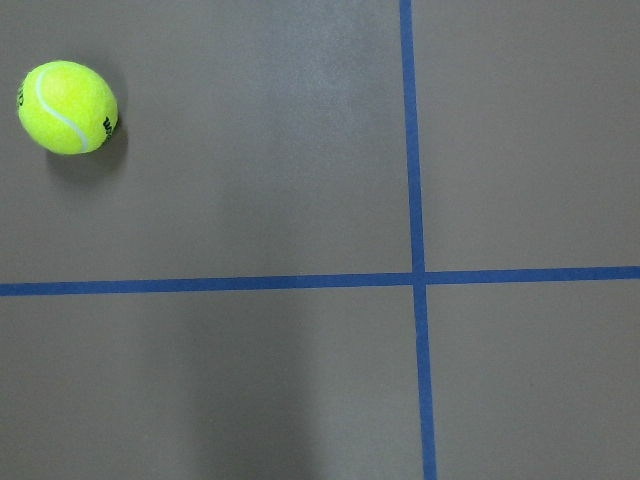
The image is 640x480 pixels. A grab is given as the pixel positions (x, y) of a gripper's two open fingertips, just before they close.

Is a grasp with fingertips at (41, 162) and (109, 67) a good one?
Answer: Yes

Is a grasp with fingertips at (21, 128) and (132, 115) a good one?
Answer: Yes

